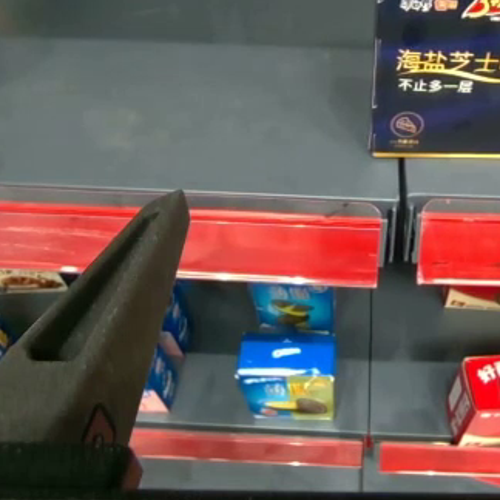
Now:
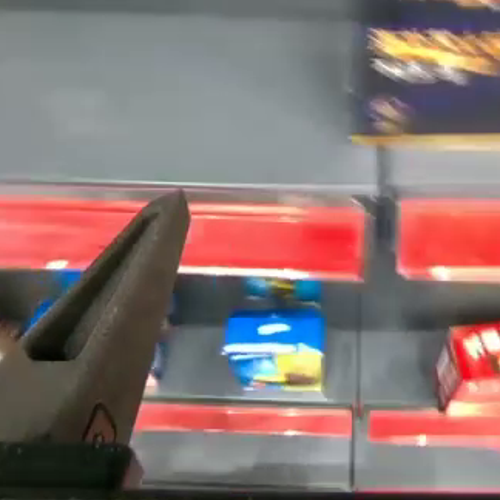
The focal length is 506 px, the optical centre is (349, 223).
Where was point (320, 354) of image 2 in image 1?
[332, 380]
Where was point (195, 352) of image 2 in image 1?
[206, 379]
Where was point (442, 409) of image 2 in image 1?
[454, 443]
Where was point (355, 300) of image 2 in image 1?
[367, 327]
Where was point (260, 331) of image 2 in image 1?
[273, 354]
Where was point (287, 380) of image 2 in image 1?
[298, 407]
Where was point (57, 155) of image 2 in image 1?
[96, 165]
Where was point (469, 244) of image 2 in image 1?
[487, 256]
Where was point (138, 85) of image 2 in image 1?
[172, 105]
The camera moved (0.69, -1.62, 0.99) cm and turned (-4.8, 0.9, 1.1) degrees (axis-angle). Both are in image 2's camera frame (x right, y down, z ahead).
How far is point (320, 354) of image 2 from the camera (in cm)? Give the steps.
Match in image 1: (332, 380)
Lens distortion: small
With the camera's turn undone = (332, 380) rotated by (4.8, -0.9, -1.1) degrees = (327, 335)
Shift in y = 335 - 354 = -19 px
Pixels from centre = 335 - 223 = 112 px
Depth = (focal length × move down - pixels from centre × move ahead) / shift = (506 × (-1.62) - 112 × 0.99) / (-19) = (-819.72 - 110.88) / (-19) = -930.6 / (-19) = 49.0 cm
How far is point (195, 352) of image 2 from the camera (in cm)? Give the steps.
Match in image 1: (206, 379)
Lens distortion: small
With the camera's turn undone = (206, 379) rotated by (4.8, -0.9, -1.1) degrees = (203, 337)
Shift in y = 337 - 352 = -15 px
Pixels from centre = 337 - 223 = 114 px
Depth = (focal length × move down - pixels from centre × move ahead) / shift = (506 × (-1.62) - 114 × 0.99) / (-15) = (-819.72 - 112.86) / (-15) = -932.58 / (-15) = 62.2 cm
